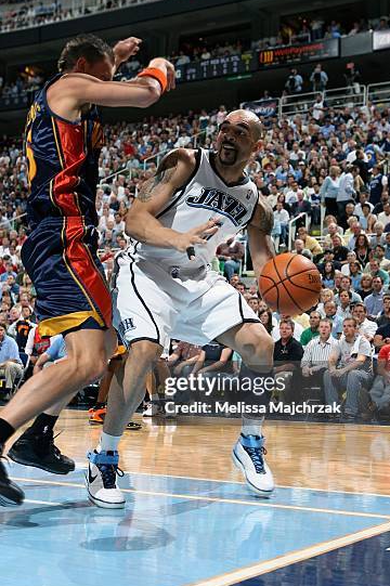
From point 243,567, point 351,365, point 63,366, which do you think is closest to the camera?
point 243,567

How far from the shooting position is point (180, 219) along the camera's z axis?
442 centimetres

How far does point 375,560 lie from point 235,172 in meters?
2.25

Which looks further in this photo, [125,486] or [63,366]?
[125,486]

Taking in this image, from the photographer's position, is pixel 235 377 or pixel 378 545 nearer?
pixel 378 545

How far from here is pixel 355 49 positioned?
24558 mm

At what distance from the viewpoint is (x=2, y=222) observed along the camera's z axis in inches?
825

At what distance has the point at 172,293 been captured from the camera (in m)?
4.37

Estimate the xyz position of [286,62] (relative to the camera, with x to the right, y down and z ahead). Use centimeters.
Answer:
(283, -714, 2570)

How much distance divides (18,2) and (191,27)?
8501 millimetres

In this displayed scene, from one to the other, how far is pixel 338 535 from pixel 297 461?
2576 mm

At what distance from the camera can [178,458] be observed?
5.99 m

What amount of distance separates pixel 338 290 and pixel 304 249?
5.30 ft

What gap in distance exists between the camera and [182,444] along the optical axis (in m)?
7.05

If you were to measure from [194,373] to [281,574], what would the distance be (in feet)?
24.1

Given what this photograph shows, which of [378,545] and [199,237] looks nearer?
[378,545]

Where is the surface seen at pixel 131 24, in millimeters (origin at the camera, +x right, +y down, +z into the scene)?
(-2263, -9592, 29687)

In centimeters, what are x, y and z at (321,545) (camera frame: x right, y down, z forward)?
(48, 95, 315)

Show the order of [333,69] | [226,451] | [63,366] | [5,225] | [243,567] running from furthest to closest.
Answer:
[333,69] → [5,225] → [226,451] → [63,366] → [243,567]

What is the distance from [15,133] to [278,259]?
106 feet

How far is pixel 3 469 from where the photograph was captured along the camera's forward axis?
324cm

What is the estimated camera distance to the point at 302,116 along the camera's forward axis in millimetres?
20611

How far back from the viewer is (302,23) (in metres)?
28.8
